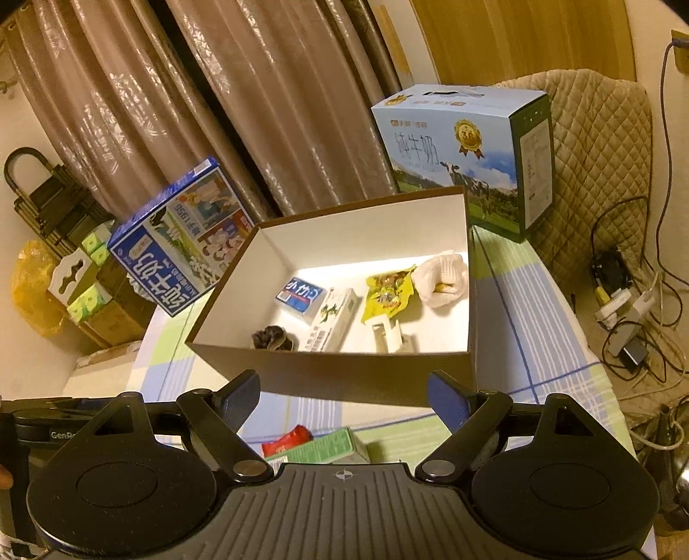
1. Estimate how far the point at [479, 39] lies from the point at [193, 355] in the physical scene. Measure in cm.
77.7 centimeters
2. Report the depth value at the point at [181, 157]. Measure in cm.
137.3 centimeters
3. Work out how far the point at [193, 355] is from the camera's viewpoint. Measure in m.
0.542 meters
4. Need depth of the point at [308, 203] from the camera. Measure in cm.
160.8 centimeters
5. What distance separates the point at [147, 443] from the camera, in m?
0.057 meters
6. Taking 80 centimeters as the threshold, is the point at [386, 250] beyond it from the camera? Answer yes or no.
no
